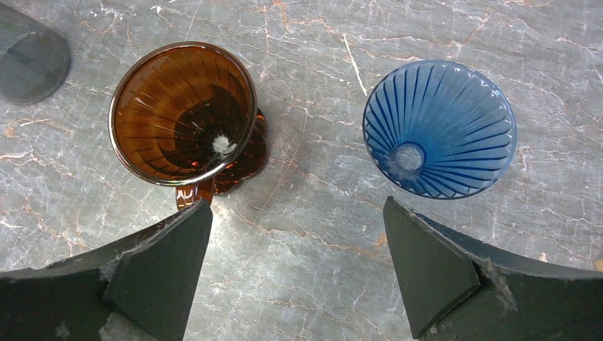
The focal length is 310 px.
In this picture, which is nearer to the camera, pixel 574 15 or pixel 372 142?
pixel 372 142

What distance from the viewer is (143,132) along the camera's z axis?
231 mm

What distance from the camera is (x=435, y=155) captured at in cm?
24.9

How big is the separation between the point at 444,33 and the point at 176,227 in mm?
302

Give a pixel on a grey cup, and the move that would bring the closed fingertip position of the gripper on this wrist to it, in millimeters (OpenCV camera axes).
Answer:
(28, 60), offset (-254, -121, 138)

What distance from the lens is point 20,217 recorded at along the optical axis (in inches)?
11.49

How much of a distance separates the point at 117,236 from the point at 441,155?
0.954 feet

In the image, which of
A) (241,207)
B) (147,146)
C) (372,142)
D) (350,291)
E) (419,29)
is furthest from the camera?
(419,29)

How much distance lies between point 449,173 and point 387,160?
4.5 centimetres

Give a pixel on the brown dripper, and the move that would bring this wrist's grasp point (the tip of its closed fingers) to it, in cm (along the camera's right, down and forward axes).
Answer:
[183, 114], offset (-9.7, -6.5, 11.0)

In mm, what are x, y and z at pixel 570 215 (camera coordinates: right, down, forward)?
(223, 36, 251)

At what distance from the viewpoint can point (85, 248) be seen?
0.280m

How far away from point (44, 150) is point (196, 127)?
16.8 centimetres

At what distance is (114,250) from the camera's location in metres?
0.085

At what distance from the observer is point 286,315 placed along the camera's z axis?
9.98 inches

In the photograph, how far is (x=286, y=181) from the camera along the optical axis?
27.7 cm

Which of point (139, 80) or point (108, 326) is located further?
point (139, 80)

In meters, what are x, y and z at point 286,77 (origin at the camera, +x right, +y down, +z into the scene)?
(-0.013, -0.091, 0.298)

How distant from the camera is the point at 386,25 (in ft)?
0.987
